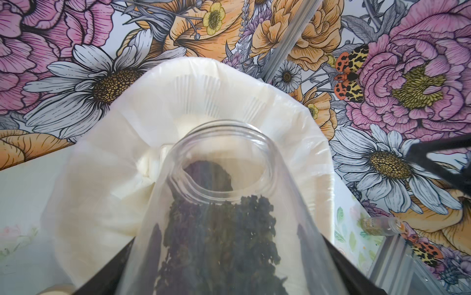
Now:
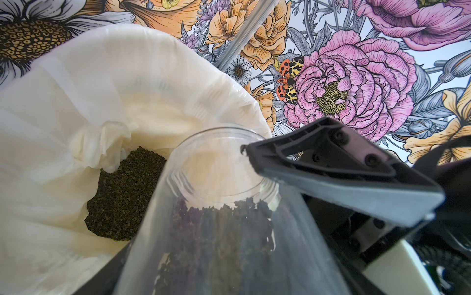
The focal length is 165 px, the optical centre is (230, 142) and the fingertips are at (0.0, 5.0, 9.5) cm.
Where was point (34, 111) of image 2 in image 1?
[111, 143]
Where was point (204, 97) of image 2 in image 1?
[248, 110]
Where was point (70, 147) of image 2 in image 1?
[139, 168]
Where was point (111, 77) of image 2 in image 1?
[166, 105]
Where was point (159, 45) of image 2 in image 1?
[203, 70]
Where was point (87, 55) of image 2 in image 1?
[147, 91]
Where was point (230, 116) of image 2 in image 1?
[278, 125]
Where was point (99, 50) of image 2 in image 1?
[155, 85]
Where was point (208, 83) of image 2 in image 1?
[251, 97]
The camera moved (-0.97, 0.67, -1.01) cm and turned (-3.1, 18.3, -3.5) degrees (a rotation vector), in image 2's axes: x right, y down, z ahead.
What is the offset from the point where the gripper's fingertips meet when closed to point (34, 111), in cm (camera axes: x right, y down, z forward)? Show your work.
Same point in image 1: (111, 143)
Lens distortion: small
Without the rotation = (111, 143) rotated by (3.1, -18.3, 3.5) degrees = (2, 121)
Parallax in x = 2 - 34 = -32 px
Pixels from centre = 2 - 230 = -228 px
Depth = (focal length * move right - pixels from centre * move ahead) / parallax = (165 * (-0.97) - (-228) * (-1.01)) / (-32) = (-160.05 - 230.28) / (-32) = -390.33 / (-32) = 12.2 cm
Right of the camera ~ -14.5 cm
Down from the camera ~ -2.1 cm
From the fingertips = (right, down, depth) - fingertips = (-14.5, -2.1, 12.2) - (0.0, 5.0, 9.5) = (-14.5, -7.1, 2.7) cm
Between the fingers? no
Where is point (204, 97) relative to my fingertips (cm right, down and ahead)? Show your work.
Same point in image 1: (248, 110)
Lens distortion: small
Without the rotation = (248, 110) rotated by (3.1, -18.3, 3.5) degrees = (197, 100)
Parallax in x = 197 - 204 = -7 px, too small to triangulate
Depth by eye ~ 27.5 cm
Right of the camera ~ -4.4 cm
Down from the camera ~ -7.0 cm
From the fingertips = (right, down, depth) - fingertips = (-4.4, -7.0, 27.5) - (0.0, 5.0, 9.5) = (-4.4, -12.0, 18.0) cm
Between the fingers? no
